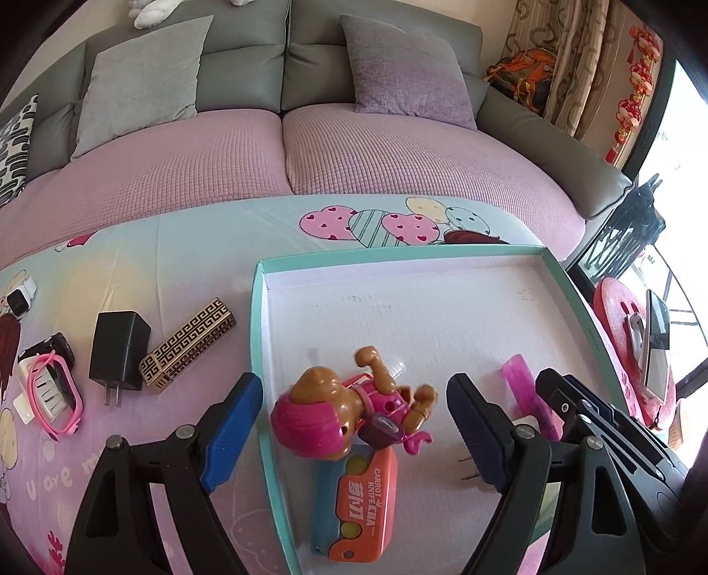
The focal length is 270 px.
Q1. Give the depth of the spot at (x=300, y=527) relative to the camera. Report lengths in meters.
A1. 0.112 m

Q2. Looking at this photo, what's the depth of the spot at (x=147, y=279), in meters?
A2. 0.190 m

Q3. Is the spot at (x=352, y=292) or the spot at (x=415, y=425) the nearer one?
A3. the spot at (x=415, y=425)

